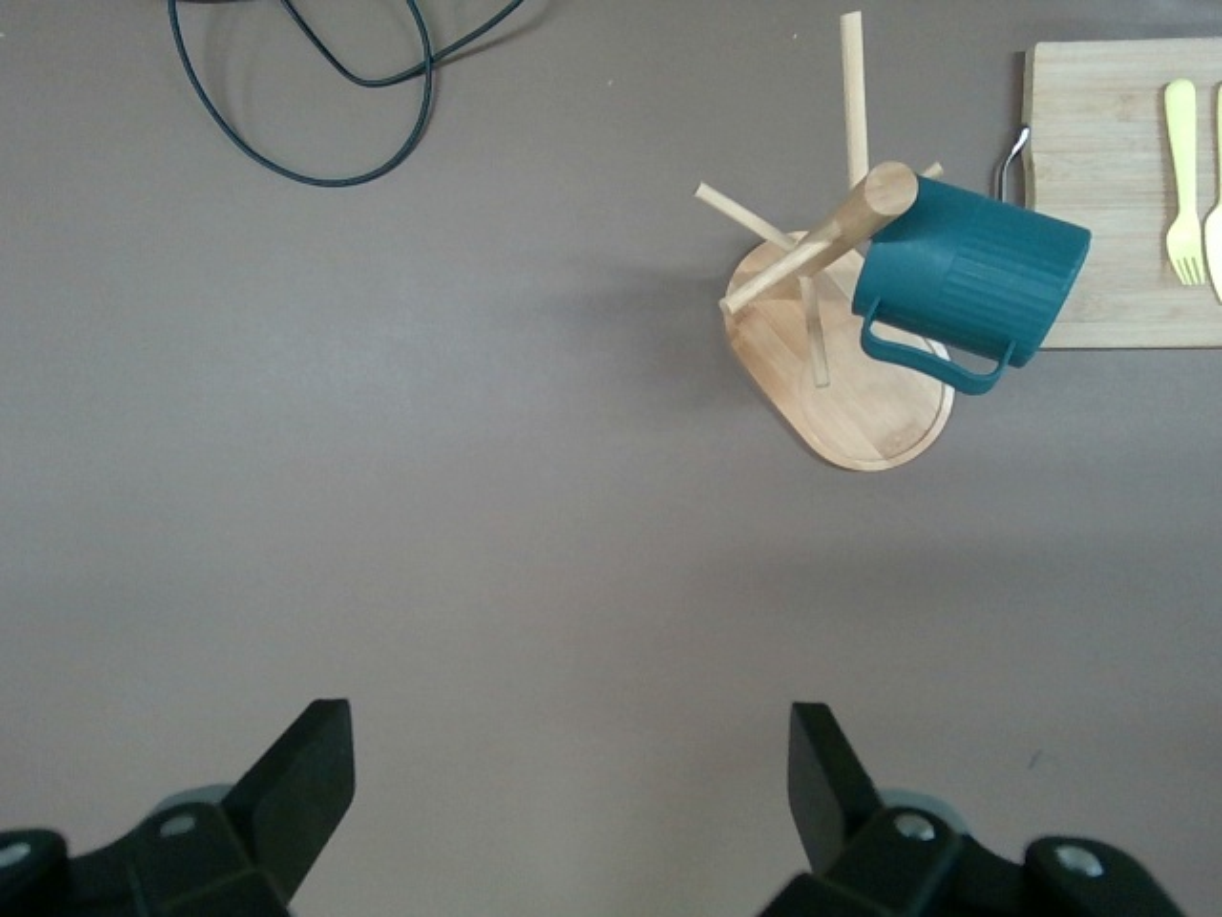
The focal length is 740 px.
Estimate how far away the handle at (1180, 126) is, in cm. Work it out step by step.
Actual size: about 10.0 cm
Opposite edges: (1180, 79), (1180, 211)
Size in the image = 211 - 79 = 132 px
Depth = focal length * actual size / size in the image = 740 * 10.0 / 132 = 56.1 cm
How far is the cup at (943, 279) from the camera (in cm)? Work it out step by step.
Actual size: about 9.5 cm
Opposite edges: (870, 251), (1053, 321)
Size in the image = sqrt((1053 - 870)^2 + (321 - 251)^2) = 196 px
Depth = focal length * actual size / size in the image = 740 * 9.5 / 196 = 35.9 cm
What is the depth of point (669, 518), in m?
0.641
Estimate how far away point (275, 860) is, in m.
0.120
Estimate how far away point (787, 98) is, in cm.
60.7
